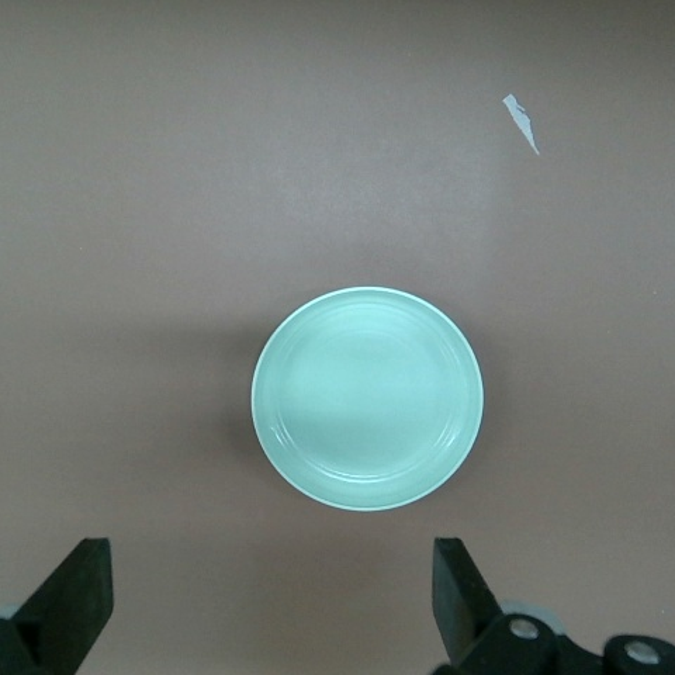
I need to center on the blue plate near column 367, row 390. Shift left or right?

Right

Would the blue plate remain out ahead of the end effector after it moves 80 cm forward?

No

